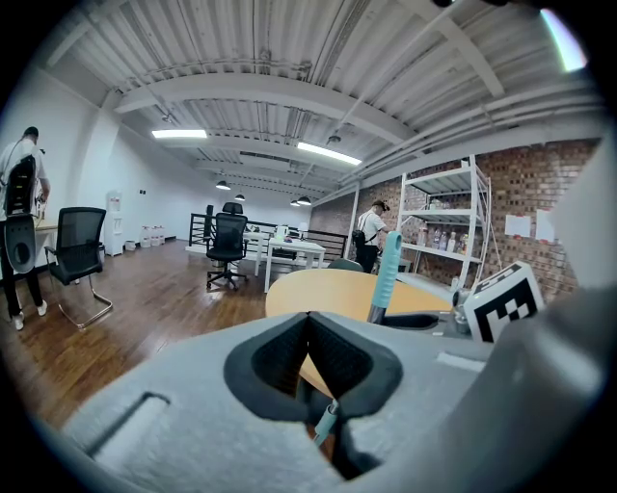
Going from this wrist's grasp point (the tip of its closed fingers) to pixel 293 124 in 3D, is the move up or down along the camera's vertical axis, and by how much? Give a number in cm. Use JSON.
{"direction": "up", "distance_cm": 227.4}

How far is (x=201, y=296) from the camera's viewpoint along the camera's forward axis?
4.759 feet

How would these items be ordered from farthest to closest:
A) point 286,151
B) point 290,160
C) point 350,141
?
point 290,160
point 286,151
point 350,141

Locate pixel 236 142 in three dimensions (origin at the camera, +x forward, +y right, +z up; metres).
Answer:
(2.714, -1.616, 2.326)

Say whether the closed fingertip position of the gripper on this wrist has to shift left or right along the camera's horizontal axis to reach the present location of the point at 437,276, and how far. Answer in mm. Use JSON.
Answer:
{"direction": "right", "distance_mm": 1734}

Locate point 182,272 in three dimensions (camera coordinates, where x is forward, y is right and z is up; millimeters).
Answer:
(1859, -1977, -463)

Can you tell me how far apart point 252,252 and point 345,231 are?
263.9cm

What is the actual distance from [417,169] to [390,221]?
1070mm

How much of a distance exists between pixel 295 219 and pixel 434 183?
14.159 ft

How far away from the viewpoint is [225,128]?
2354 mm

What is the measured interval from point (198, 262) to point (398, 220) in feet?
11.376

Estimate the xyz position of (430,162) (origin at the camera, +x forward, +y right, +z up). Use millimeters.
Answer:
(1735, 1970, 1315)

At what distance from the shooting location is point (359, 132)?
2.131 meters

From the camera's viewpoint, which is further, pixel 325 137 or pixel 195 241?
pixel 195 241

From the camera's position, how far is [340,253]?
4.049 metres

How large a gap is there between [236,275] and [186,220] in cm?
365.9

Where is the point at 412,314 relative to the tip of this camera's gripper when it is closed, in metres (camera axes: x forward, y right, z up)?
(0.048, 0.131, -0.041)

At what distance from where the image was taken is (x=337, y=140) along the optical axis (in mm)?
1833

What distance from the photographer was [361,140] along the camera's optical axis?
7.729 feet

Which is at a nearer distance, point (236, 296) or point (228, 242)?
point (236, 296)

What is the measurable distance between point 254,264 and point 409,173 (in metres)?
3.577

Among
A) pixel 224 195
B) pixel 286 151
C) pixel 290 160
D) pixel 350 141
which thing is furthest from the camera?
pixel 224 195

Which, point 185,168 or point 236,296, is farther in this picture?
point 185,168

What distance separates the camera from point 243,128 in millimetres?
2401

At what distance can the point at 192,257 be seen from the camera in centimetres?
261.6

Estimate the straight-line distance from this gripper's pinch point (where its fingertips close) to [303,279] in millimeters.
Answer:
630

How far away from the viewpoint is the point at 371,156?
2.785 meters
